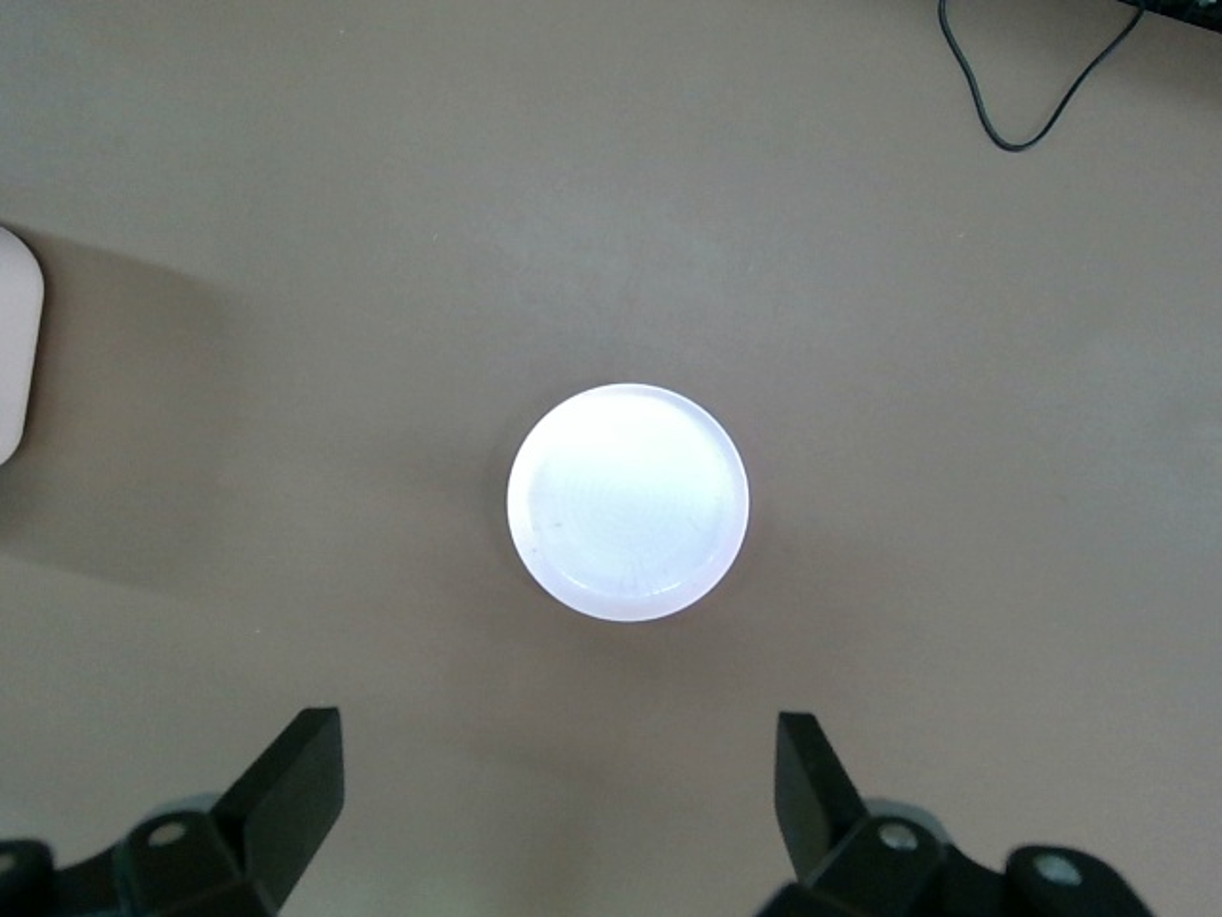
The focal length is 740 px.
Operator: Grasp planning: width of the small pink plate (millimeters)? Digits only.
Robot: 187
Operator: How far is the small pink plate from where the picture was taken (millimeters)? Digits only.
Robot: 576
